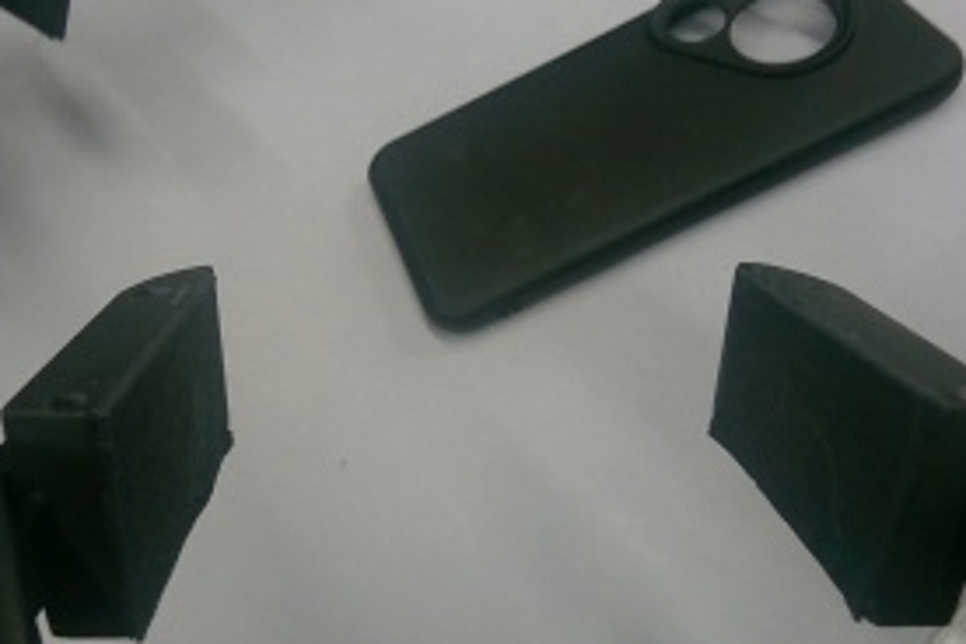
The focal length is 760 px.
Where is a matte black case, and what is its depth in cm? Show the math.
Location: (652, 127)
Opposite edges: (399, 246), (899, 1)
Size in pixels = sqrt((899 - 399)^2 + (246 - 1)^2) = 557 px
Actual size ≈ 16.1 cm
Distance from the camera = focal length * actual size / size in pixels = 760 * 16.1 / 557 = 22.0 cm
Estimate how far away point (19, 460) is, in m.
0.071
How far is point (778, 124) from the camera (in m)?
0.212
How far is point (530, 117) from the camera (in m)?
0.241
